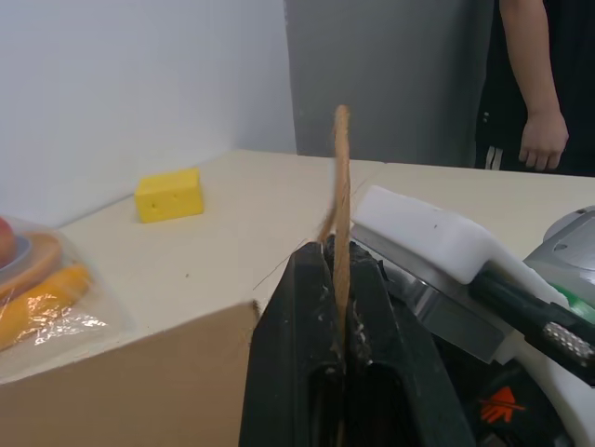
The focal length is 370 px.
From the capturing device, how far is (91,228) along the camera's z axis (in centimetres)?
55.9

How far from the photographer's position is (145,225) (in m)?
0.549

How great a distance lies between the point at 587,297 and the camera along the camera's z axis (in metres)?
0.110

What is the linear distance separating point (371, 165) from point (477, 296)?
0.637 metres

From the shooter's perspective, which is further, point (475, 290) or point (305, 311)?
point (475, 290)

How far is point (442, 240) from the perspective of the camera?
0.084 metres

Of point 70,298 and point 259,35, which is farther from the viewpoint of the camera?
point 259,35

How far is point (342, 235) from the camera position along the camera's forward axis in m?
0.076

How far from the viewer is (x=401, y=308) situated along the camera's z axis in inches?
2.60

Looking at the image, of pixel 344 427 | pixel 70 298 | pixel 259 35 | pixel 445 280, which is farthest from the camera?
pixel 259 35

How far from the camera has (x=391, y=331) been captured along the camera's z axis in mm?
60

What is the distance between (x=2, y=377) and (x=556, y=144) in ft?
3.210

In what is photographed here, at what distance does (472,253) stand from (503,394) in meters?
0.051

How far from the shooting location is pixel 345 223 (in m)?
0.077

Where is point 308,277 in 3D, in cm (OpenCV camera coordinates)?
(0.2, 1.0, 7.1)

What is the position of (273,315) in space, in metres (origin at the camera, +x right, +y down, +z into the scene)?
(-0.004, 0.016, 0.066)

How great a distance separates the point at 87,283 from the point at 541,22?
3.153ft

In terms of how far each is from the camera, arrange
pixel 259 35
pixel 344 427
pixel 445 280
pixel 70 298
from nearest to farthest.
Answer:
pixel 344 427 → pixel 445 280 → pixel 70 298 → pixel 259 35

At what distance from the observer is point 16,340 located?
1.094ft

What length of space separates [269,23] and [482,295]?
90.9 centimetres

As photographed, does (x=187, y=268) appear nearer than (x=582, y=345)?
No

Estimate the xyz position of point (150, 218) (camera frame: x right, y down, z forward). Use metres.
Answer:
(-0.224, -0.011, 0.556)

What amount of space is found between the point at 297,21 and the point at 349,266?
0.917 m
